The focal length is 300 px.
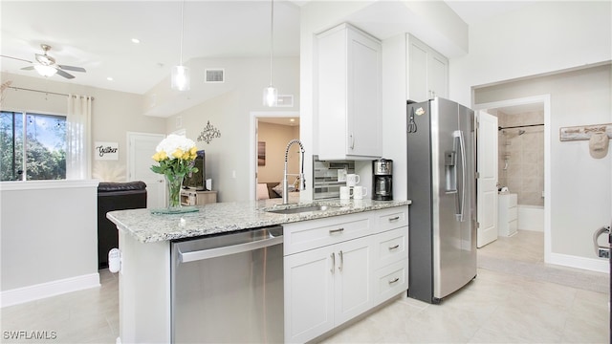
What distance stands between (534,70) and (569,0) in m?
0.69

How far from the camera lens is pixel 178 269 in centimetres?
133

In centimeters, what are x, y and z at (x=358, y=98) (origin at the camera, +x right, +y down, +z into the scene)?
(47, -66, 268)

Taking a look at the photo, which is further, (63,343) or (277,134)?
(277,134)

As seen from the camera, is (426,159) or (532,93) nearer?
(426,159)

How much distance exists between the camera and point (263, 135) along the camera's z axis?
7.95 meters

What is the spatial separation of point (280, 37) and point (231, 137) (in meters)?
1.92

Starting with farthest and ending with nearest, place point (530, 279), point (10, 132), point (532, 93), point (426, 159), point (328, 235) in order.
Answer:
point (10, 132) → point (532, 93) → point (530, 279) → point (426, 159) → point (328, 235)

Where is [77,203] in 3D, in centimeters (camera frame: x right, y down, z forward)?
(-226, 31, 293)

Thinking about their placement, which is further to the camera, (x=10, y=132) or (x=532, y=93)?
(x=10, y=132)

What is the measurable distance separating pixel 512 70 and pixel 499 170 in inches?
155

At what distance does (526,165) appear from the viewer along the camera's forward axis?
6.26 meters

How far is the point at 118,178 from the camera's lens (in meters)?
6.93

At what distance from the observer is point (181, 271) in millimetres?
1337

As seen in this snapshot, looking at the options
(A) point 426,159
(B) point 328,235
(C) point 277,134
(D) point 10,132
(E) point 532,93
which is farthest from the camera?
(C) point 277,134

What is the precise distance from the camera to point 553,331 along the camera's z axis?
83.5 inches

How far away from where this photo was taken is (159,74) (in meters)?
5.72

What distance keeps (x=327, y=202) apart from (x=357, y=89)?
105cm

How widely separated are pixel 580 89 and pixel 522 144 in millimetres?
3286

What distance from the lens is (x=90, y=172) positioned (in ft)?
21.2

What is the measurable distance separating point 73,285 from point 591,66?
548 centimetres

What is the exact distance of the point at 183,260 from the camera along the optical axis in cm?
131

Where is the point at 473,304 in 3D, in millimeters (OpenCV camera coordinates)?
(1458, 1151, 2566)
